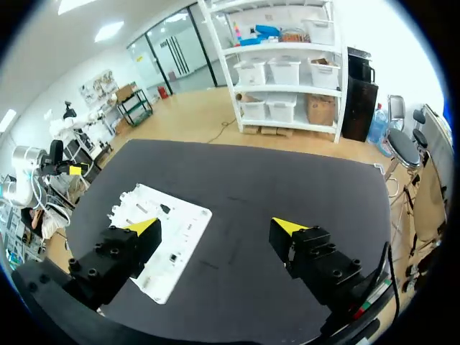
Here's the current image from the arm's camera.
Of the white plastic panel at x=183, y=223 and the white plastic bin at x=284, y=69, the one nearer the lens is the white plastic panel.
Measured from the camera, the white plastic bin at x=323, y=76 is 83 centimetres away.
